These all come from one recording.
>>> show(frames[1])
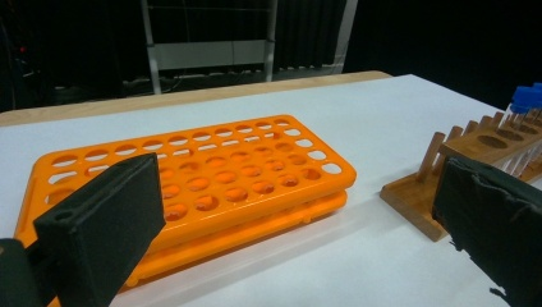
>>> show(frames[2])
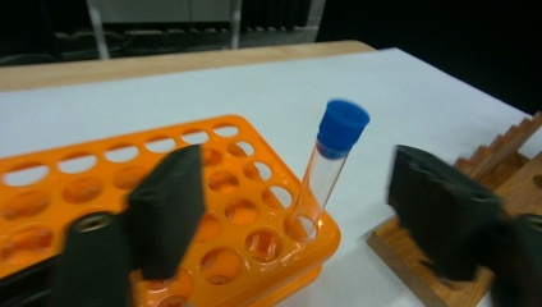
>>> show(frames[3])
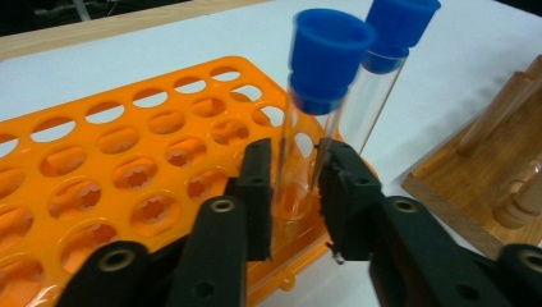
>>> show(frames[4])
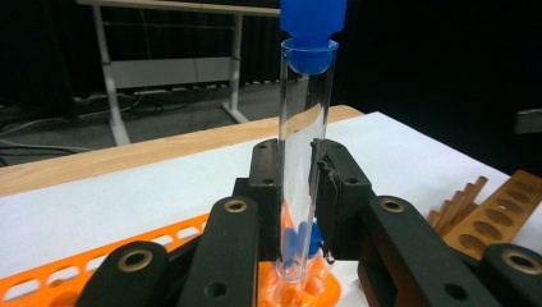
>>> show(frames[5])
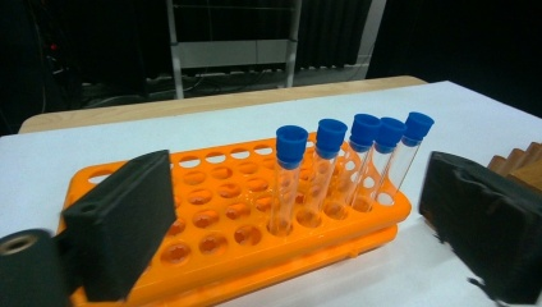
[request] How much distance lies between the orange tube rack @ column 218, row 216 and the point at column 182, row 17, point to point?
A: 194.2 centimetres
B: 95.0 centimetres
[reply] A
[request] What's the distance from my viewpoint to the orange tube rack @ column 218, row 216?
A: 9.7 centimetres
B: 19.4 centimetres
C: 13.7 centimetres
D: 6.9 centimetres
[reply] B
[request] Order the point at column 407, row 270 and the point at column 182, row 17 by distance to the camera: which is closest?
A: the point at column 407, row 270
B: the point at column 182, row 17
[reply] A
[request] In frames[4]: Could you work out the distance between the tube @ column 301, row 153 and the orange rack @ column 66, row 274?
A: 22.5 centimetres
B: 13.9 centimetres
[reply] A
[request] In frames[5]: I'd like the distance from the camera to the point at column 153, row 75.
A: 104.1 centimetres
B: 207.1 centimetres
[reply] B
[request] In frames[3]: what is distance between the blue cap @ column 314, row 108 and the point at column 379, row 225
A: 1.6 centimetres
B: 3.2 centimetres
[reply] B
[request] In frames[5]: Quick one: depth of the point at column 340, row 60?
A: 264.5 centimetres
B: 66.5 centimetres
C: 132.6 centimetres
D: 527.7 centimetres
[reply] A
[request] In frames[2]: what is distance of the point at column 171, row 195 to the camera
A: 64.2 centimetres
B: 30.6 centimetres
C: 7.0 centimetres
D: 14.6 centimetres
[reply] C
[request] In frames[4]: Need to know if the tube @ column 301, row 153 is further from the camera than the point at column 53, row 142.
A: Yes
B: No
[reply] B
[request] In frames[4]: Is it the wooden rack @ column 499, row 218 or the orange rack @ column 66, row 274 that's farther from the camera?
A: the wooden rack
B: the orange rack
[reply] A
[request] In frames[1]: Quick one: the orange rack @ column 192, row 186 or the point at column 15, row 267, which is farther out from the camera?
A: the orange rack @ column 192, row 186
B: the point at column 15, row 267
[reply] A
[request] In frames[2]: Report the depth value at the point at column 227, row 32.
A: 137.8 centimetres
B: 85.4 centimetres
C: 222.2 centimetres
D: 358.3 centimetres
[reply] C
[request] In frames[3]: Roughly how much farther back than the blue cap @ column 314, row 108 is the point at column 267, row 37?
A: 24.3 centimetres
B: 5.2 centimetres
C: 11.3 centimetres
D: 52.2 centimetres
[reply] A
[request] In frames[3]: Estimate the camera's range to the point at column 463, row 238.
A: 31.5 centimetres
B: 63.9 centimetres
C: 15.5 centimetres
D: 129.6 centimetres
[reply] C
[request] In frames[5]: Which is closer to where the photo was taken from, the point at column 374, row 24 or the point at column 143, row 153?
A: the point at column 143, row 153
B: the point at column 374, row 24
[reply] A
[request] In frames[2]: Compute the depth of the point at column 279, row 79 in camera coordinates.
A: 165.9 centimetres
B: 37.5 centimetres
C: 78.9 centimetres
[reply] B
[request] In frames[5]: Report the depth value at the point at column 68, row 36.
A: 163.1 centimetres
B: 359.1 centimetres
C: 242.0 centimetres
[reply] A
